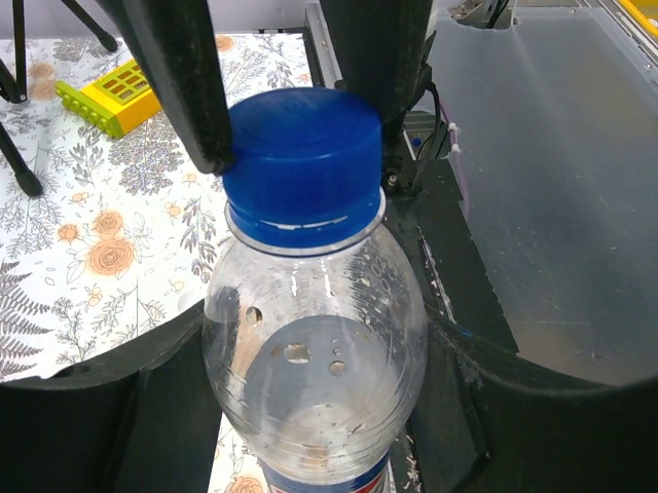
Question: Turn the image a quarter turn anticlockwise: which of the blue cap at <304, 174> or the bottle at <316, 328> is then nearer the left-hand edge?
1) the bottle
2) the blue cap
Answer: 2

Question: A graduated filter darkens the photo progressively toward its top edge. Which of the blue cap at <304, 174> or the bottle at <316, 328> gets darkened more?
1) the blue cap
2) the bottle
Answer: 1

